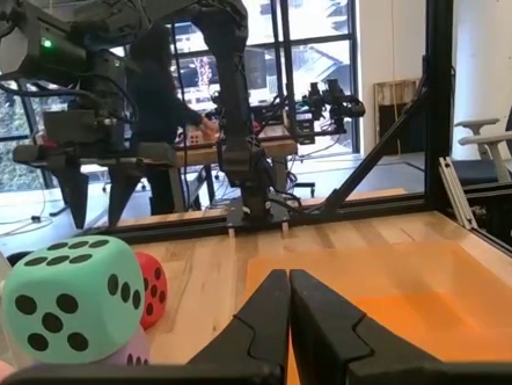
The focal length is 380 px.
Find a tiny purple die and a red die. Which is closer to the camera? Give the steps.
Tiny purple die: pixel (132, 355), depth ≈ 33.0 cm
Red die: pixel (153, 273), depth ≈ 48.0 cm
Depths: 33.0 < 48.0
Closer: tiny purple die
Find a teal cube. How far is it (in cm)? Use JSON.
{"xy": [73, 291], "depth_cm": 26.6}
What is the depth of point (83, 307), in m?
0.269
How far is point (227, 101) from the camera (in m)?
0.675
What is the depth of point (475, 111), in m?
3.482
